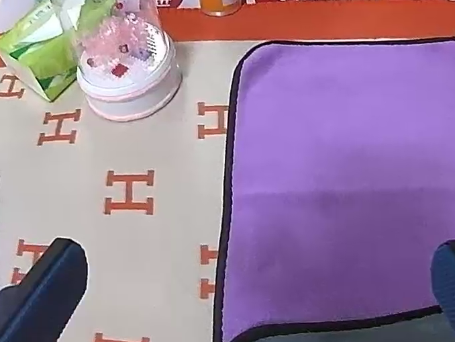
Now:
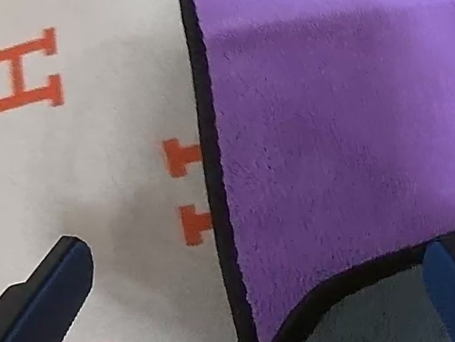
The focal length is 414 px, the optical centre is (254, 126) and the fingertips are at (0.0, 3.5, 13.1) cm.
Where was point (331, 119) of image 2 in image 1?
[290, 250]
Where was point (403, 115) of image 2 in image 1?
[335, 254]
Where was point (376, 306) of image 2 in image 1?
out of view
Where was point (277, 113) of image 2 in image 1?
[261, 241]
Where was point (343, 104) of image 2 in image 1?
[298, 242]
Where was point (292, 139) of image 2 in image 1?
[265, 255]
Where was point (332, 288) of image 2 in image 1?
[261, 330]
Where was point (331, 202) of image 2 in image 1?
[277, 290]
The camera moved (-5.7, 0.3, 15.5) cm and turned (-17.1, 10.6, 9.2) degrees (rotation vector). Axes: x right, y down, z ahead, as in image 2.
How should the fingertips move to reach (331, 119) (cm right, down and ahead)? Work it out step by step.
Same point in image 1: (290, 250)
Lens distortion: small
Corrected for the turn = (290, 250) rotated by (17.1, -10.6, -9.2) degrees = (222, 122)
Disparity in x = 222 - 331 = -109 px
Pixels from centre = 222 - 254 = -32 px
Depth = (focal length * move right - pixels from centre * move ahead) / disparity = (414 * (-5.7) - (-32) * 15.5) / (-109) = (-2359.8 - (-496)) / (-109) = -1863.8 / (-109) = 17.1 cm
Right of the camera = (x - centre x) * depth / focal length = (331 - 254) * 17.1 / 414 = 3.2 cm
Down from the camera = (y - centre y) * depth / focal length = (119 - 126) * 17.1 / 414 = -0.3 cm
Offset = (right, down, depth) - fingertips = (3.2, -0.3, 17.1) - (0.0, 3.5, 13.1) = (3.2, -3.8, 4.0) cm
Between the fingers? no
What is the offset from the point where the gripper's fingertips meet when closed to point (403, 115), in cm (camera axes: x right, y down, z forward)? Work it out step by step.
Same point in image 1: (335, 254)
Lens distortion: small
Corrected for the turn = (335, 254) rotated by (17.1, -10.6, -9.2) degrees = (264, 118)
Disparity in x = 264 - 403 = -139 px
Pixels from centre = 264 - 254 = 10 px
Depth = (focal length * move right - pixels from centre * move ahead) / disparity = (414 * (-5.7) - 10 * 15.5) / (-139) = (-2359.8 - 155) / (-139) = -2514.8 / (-139) = 18.1 cm
Right of the camera: about 6.8 cm
Down from the camera: about -0.5 cm
Offset = (right, down, depth) - fingertips = (6.8, -0.5, 18.1) - (0.0, 3.5, 13.1) = (6.8, -4.0, 5.0) cm
Between the fingers? no
